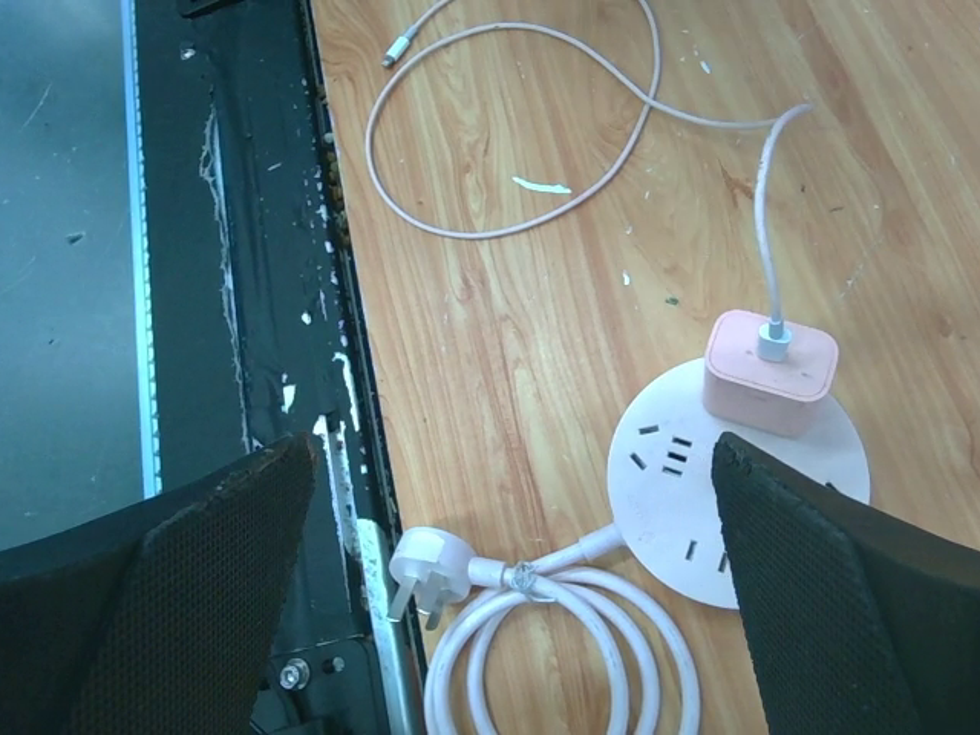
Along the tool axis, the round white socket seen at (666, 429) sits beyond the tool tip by 73 millimetres.
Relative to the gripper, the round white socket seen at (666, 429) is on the right.
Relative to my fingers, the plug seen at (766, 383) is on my right.
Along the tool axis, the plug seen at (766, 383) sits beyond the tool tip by 58 millimetres.
